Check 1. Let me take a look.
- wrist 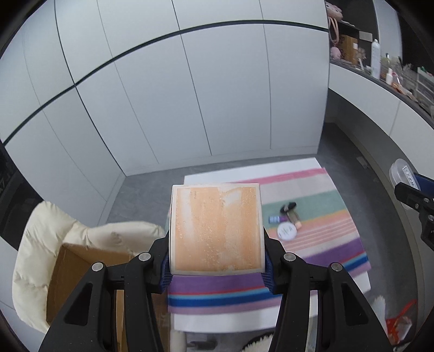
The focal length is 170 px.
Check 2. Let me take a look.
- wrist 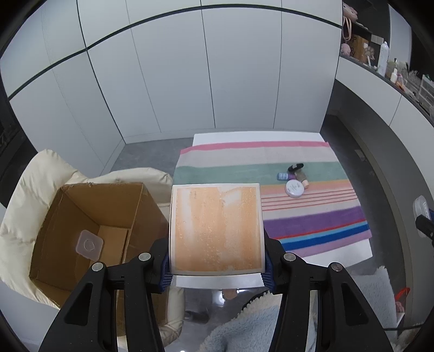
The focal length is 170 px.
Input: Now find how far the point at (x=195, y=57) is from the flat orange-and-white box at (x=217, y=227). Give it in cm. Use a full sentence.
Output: The actual distance between the flat orange-and-white box at (x=217, y=227) and the point at (x=195, y=57) is close to 113.5 cm.
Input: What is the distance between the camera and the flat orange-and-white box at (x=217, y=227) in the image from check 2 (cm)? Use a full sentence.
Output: Along the camera's viewing axis, the flat orange-and-white box at (x=217, y=227) in the image from check 2 is 8.6 cm out.
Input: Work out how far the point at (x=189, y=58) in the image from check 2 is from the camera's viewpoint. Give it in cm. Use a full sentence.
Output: From where the picture was taken, the point at (x=189, y=58) in the image from check 2 is about 85.1 cm away.
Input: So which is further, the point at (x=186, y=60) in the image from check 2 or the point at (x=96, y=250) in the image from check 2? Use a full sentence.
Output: When the point at (x=186, y=60) in the image from check 2 and the point at (x=96, y=250) in the image from check 2 are compared by camera distance, the farther is the point at (x=186, y=60) in the image from check 2.
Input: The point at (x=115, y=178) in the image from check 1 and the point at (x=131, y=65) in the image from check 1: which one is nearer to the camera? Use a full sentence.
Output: Comparing the point at (x=115, y=178) in the image from check 1 with the point at (x=131, y=65) in the image from check 1, the nearer to the camera is the point at (x=131, y=65) in the image from check 1.
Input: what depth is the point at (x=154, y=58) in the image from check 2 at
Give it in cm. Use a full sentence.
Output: Measured from the camera, the point at (x=154, y=58) in the image from check 2 is 83.2 cm away.
